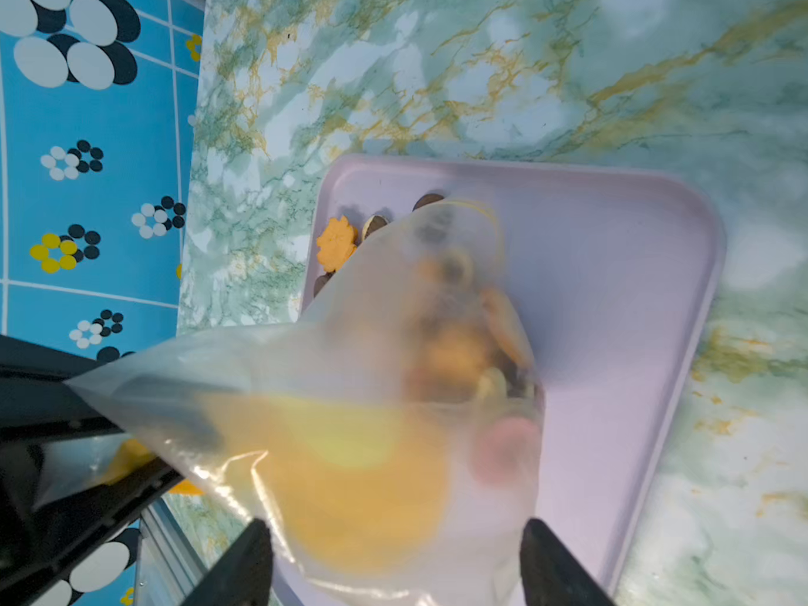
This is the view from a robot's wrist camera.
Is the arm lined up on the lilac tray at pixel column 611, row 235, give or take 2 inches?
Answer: No
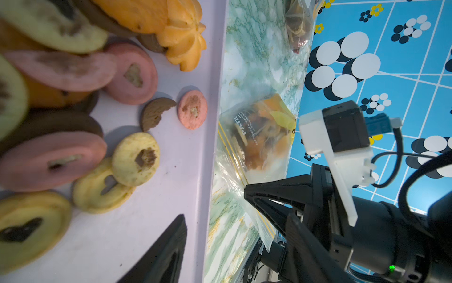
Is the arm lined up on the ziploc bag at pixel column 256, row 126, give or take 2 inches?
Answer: Yes
